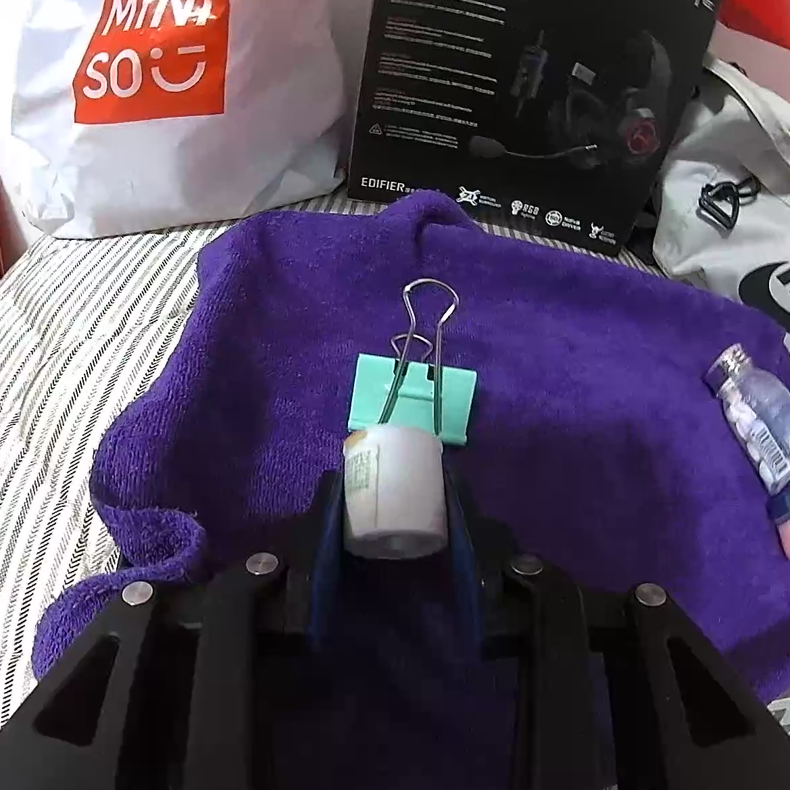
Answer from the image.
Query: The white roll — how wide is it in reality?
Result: about 0.026 m
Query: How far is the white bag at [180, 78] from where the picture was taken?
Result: about 0.130 m
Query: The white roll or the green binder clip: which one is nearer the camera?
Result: the white roll
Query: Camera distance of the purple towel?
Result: about 0.147 m
